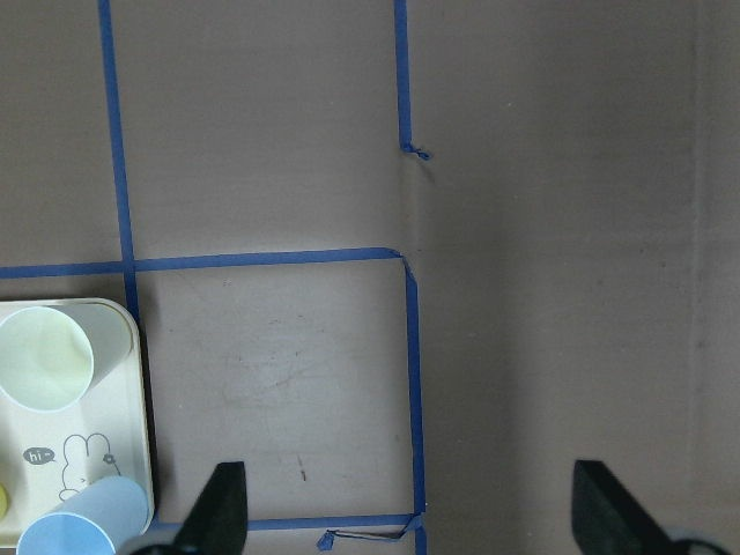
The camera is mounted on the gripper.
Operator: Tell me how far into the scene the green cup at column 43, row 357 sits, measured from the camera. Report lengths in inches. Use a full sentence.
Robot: The green cup at column 43, row 357 has a depth from the camera of 17.2 in.
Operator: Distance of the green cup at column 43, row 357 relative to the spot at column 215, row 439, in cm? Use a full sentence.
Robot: The vector from the spot at column 215, row 439 to the green cup at column 43, row 357 has a length of 15.6 cm.
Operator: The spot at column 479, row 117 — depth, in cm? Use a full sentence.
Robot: The spot at column 479, row 117 has a depth from the camera of 43.9 cm.
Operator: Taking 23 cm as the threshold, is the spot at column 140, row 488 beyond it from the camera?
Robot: Yes.
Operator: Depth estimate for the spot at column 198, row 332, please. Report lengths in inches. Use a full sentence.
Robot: From where the picture was taken, the spot at column 198, row 332 is about 18.3 in away.
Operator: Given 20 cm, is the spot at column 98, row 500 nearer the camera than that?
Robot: No.
